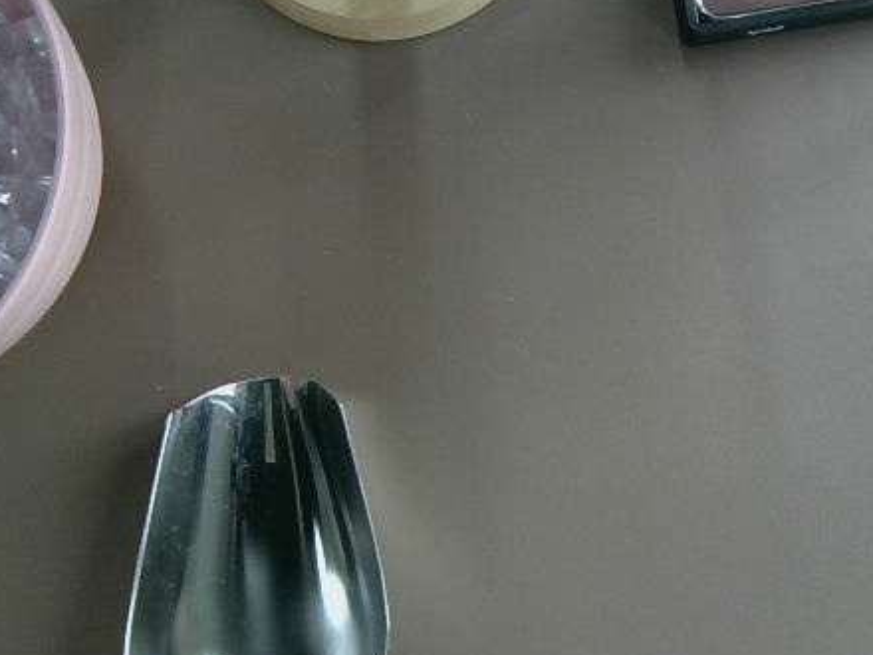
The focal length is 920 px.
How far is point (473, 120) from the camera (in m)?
0.399
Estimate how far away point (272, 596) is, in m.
0.353
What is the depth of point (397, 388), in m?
0.388
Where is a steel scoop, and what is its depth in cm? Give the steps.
Pixel: (258, 610)
Opposite edges: (135, 578), (381, 578)
Apparent size = 381 − 135 = 246 px
Physical size ≈ 9.3 cm
Distance from the camera = focal length × physical size ÷ apparent size = 920 × 9.3 ÷ 246 = 34.8 cm
